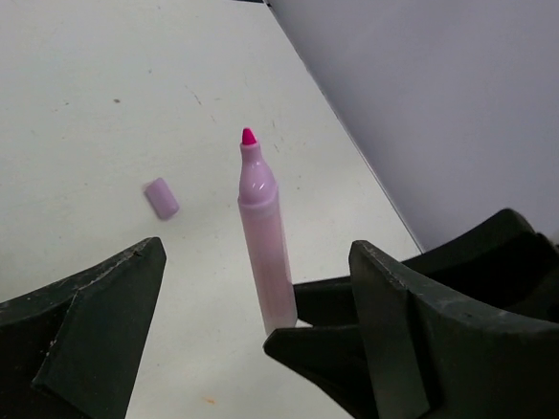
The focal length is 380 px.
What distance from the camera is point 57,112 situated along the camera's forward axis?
1.265 feet

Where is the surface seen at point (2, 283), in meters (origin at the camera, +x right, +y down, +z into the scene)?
(-0.227, 0.061, 0.299)

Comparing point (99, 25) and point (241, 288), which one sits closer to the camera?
point (241, 288)

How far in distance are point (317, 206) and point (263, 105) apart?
17.8 centimetres

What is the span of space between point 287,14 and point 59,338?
801 millimetres

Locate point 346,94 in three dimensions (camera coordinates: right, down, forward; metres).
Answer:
(0.130, -0.223, 0.728)

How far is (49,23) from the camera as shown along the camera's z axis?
16.65 inches

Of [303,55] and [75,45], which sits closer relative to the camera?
[75,45]

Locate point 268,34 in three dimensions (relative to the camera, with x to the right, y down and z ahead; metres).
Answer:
(-0.020, -0.318, 0.677)

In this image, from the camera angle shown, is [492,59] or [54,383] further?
[492,59]

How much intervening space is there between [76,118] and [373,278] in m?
0.392

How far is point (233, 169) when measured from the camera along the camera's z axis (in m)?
0.493

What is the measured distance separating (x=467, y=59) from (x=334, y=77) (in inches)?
9.44

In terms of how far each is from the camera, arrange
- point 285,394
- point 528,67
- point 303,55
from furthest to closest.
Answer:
1. point 303,55
2. point 528,67
3. point 285,394

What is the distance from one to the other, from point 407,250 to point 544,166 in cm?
23.6

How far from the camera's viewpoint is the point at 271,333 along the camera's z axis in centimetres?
16.9

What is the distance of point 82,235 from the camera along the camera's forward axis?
0.350 metres

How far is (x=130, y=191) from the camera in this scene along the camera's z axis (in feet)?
1.303

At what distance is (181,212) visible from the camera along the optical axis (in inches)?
16.65

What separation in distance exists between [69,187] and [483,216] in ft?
2.029

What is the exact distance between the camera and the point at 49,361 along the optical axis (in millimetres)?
75

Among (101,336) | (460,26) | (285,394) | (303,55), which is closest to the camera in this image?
(101,336)

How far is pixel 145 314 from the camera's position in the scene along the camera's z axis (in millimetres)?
131
